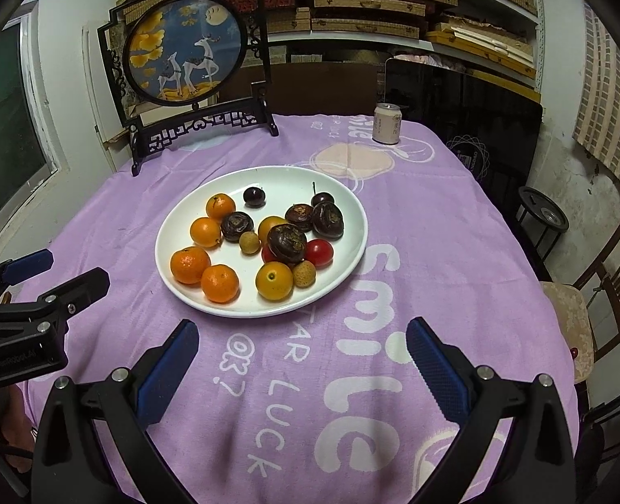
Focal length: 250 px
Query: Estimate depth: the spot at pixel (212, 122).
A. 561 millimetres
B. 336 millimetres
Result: A. 561 millimetres
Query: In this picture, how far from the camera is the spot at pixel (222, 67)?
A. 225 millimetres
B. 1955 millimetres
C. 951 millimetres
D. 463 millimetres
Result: D. 463 millimetres
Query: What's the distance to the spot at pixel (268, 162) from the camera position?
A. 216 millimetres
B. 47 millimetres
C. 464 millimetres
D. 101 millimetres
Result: C. 464 millimetres
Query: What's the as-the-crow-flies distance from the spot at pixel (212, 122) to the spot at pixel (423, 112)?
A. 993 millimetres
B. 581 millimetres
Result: A. 993 millimetres
